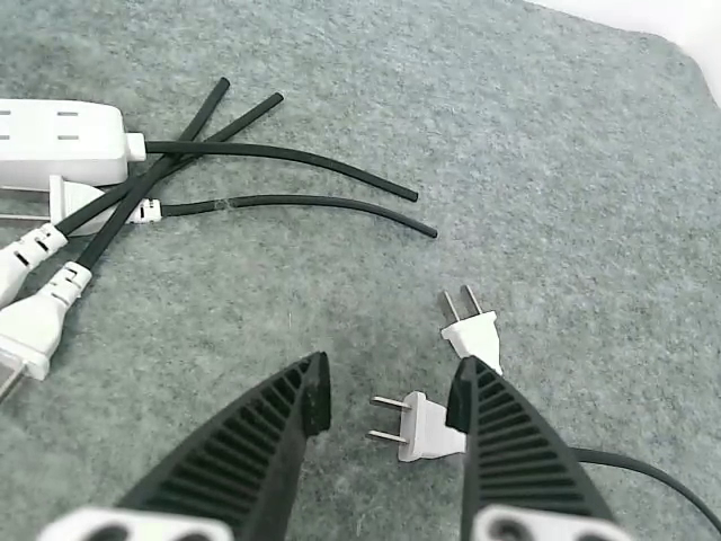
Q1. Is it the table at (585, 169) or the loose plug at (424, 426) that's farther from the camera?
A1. table

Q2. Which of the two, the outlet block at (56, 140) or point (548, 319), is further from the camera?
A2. point (548, 319)

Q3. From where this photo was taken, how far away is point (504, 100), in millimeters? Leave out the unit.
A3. 348

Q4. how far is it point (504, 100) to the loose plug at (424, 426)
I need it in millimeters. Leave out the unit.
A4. 247

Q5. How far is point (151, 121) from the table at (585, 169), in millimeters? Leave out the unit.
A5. 264

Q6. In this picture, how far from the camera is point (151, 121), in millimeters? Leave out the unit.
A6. 235

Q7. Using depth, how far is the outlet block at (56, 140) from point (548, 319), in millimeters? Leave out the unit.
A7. 226

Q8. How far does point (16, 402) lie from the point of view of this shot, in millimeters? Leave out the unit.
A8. 157

